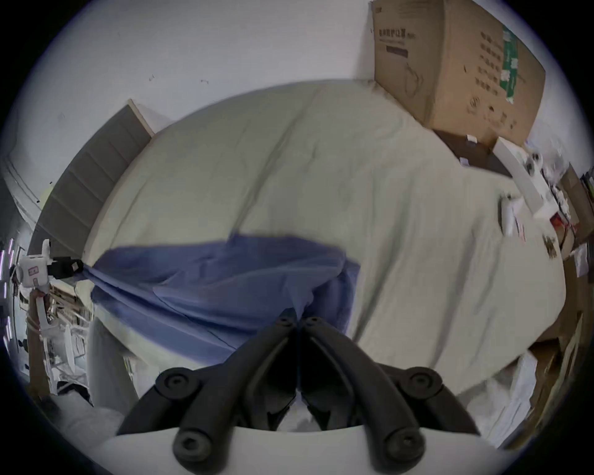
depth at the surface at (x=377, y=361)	15 centimeters.
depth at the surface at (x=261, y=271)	23 centimeters.
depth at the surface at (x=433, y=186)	25 centimeters.
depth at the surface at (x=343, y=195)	27 centimeters.
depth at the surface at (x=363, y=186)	27 centimeters.
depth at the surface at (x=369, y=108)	42 centimeters.
